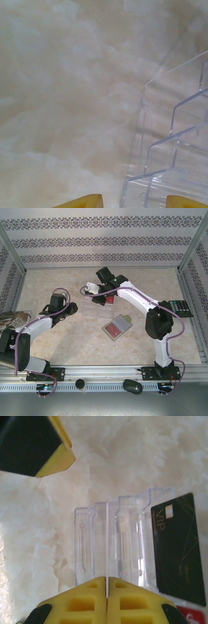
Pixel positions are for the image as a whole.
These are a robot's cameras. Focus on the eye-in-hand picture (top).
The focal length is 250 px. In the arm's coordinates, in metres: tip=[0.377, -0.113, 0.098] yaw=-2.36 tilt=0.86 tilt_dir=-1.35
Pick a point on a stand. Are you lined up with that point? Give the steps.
Stand: pixel (206, 152)
Where the gripper would land if it went straight down: (67, 194)
Gap right in the picture ≈ 0.127 m
Gap up in the picture ≈ 0.034 m
Picture right, in the arm's axes = (cos(yaw), sin(yaw)) = (cos(-2.36), sin(-2.36)) = (-0.710, -0.704)
Picture up, in the arm's axes = (-sin(yaw), cos(yaw)) = (0.704, -0.710)
Move = gap right × picture right + gap up × picture up = 0.127 × (-0.710, -0.704) + 0.034 × (0.704, -0.710) = (-0.066, -0.114) m
Target = tip + move = (0.377, -0.113) + (-0.066, -0.114) = (0.311, -0.227) m
Distance to move = √((-0.066)² + (-0.114)²) = 0.132 m
Lined up (within 0.02 m)? 0.132 ≥ 0.02, so no
